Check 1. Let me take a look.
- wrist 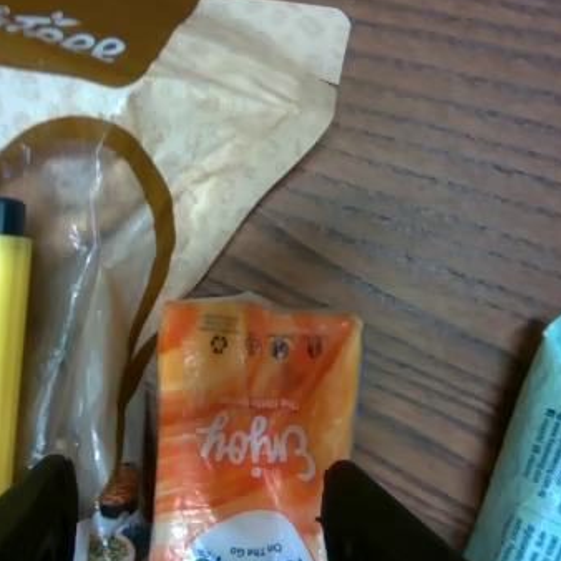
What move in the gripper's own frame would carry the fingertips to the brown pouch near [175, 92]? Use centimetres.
Travel 0.7 cm left, 6.1 cm up and 5.6 cm forward.
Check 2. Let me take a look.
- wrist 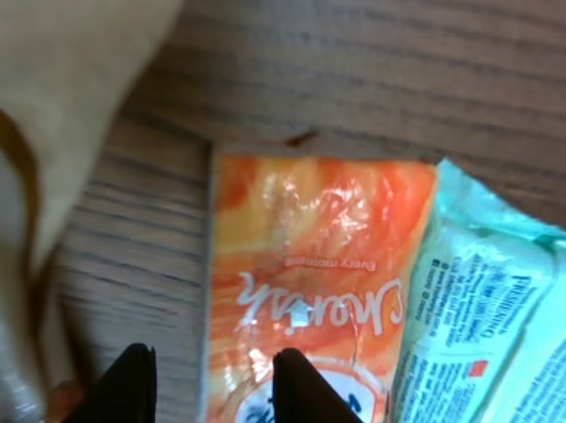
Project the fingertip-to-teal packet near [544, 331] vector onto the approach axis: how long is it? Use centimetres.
2.1 cm more.
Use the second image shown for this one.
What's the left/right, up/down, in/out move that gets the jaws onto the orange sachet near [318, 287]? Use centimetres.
I'd say 2.5 cm right, 0.3 cm up and 2.5 cm forward.
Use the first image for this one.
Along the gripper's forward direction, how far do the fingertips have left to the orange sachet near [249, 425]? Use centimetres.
1.9 cm from the fingertips.
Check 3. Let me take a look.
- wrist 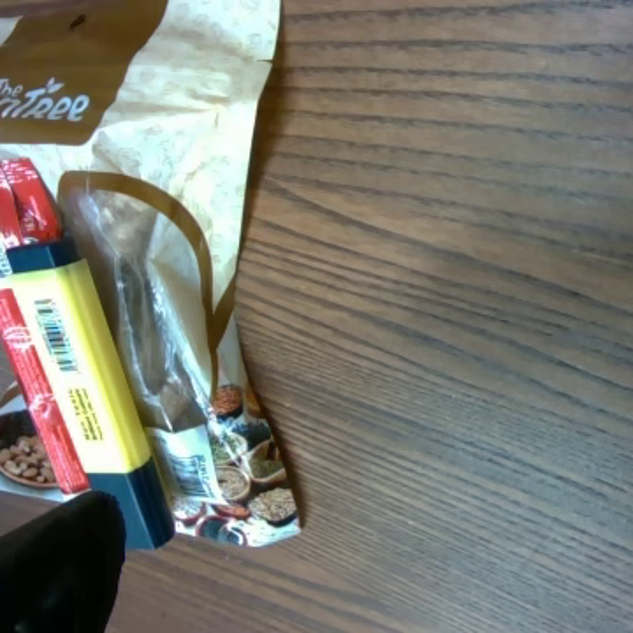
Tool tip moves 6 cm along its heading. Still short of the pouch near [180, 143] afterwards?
yes
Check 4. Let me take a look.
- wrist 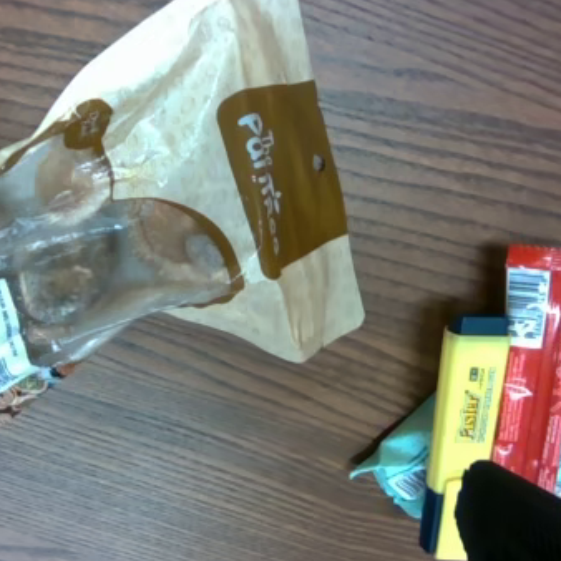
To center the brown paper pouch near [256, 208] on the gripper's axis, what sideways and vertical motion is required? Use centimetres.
I'd say 1.9 cm right and 1.4 cm up.
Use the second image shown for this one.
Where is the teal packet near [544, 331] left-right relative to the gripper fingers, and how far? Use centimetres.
Something like 8.1 cm right.
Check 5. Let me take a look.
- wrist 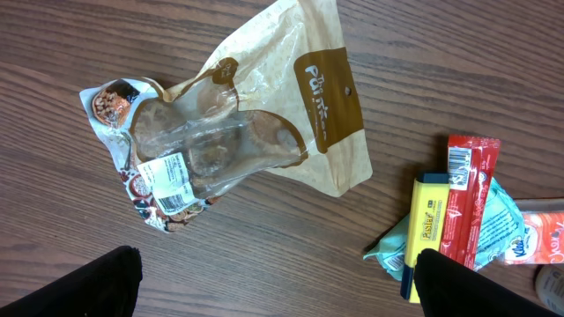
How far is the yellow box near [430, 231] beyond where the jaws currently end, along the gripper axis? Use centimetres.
Something like 11.0 cm.
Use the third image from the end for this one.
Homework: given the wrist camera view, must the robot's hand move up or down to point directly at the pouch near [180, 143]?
Looks like up.
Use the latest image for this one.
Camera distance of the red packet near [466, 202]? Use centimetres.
About 22.0 cm from the camera.
